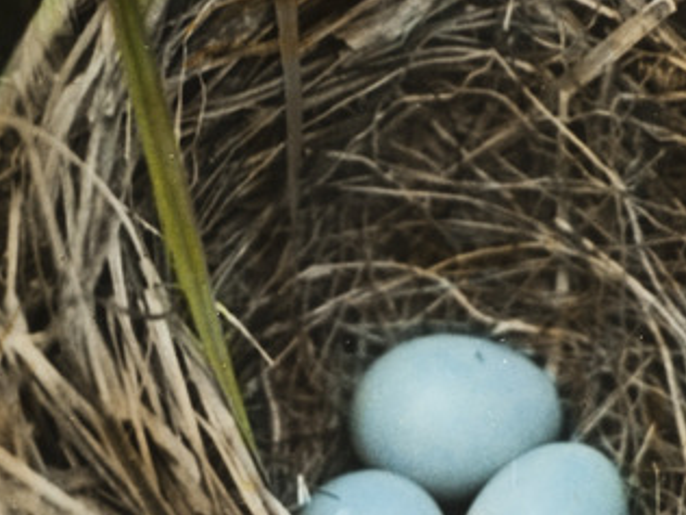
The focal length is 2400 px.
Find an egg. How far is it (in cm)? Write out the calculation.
Location: (452, 411)
Opposite edges: (350, 422), (556, 400)
Size in pixels = √((556 - 350)² + (422 - 400)²) = 207 px
Physical size ≈ 2.6 cm
Distance from the camera = focal length · physical size / size in pixels = 2400 · 2.6 / 207 = 30.1 cm
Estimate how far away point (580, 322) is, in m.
0.316
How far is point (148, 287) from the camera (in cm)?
26.5
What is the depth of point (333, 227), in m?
0.307
